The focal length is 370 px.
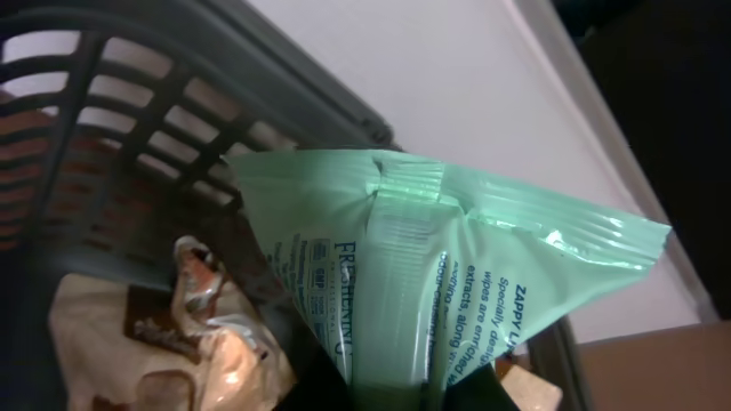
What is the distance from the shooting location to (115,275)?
29.9 centimetres

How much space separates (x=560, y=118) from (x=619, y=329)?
0.598 metres

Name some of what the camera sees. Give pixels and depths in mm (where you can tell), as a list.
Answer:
- crinkled brown packet [195, 331]: 295 mm
- green pack [458, 274]

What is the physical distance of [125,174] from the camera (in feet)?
0.772

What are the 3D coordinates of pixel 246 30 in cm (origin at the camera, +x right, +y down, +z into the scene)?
(-5.5, -7.9, 16.6)

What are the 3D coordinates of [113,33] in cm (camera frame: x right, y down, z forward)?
(-10.6, -7.2, 15.2)

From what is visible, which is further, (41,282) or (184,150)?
(41,282)

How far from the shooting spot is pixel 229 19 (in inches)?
6.37

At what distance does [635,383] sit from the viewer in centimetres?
68.9

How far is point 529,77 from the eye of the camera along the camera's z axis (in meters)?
0.296

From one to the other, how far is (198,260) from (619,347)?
0.803 m

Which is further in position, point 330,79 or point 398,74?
point 398,74

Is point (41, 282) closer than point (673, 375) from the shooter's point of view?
Yes

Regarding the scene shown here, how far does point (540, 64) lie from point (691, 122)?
0.234 m

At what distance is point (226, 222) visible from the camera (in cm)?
28.3

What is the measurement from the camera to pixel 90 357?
267mm

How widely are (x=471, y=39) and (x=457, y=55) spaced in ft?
0.049

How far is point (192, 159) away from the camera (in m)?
0.227
